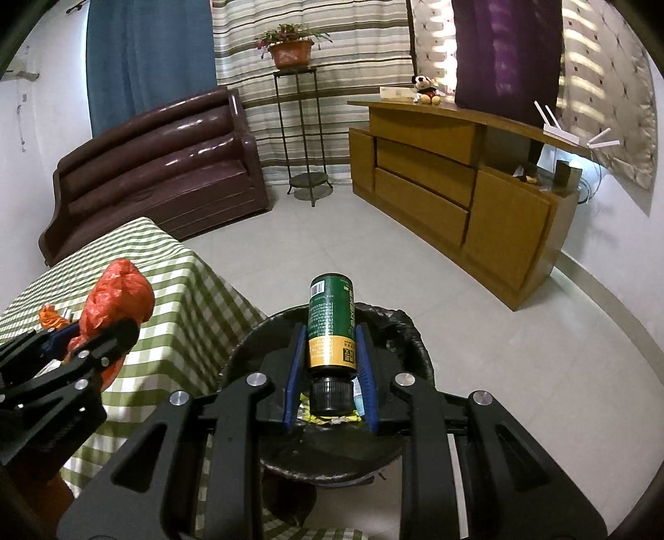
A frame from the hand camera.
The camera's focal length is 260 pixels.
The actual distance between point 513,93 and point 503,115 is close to 5.7 inches.
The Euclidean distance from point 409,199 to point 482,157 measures 19.6 inches.
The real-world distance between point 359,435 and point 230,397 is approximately 8.5 inches.
